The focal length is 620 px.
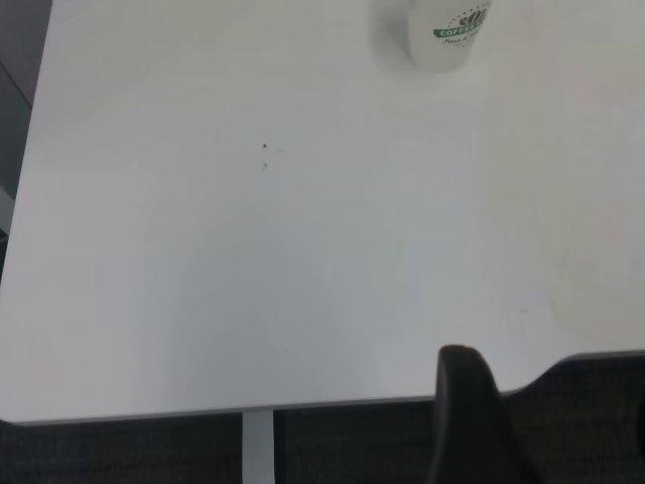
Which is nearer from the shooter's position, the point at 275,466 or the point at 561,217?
the point at 561,217

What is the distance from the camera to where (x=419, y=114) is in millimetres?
578

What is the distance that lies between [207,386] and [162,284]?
0.095 m

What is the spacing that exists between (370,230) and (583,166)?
0.197 metres

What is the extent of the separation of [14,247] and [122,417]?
18.1 centimetres

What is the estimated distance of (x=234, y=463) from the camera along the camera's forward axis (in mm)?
1303

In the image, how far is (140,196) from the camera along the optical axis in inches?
21.57

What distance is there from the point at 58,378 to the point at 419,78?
1.355 feet

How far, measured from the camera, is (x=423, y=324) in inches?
19.28

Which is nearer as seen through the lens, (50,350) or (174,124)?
(50,350)

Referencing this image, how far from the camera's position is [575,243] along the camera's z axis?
516 millimetres

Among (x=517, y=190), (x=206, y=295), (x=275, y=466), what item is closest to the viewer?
(x=206, y=295)

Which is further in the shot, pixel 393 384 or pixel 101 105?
pixel 101 105

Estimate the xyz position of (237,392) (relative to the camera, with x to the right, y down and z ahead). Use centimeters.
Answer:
(-7.0, 10.9, 47.1)

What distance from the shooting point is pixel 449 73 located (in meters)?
0.597

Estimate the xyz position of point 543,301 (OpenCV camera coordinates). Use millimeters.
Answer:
(171, 42, 495)

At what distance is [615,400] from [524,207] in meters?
0.980

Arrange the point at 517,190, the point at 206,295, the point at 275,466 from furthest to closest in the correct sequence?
the point at 275,466 → the point at 517,190 → the point at 206,295

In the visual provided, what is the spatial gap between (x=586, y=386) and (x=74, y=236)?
1160 millimetres

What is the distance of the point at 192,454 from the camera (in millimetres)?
1314

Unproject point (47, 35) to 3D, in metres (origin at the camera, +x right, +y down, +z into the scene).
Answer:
(-0.286, -0.217, 0.633)

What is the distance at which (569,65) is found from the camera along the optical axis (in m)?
0.597

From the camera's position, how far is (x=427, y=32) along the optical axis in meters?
0.559
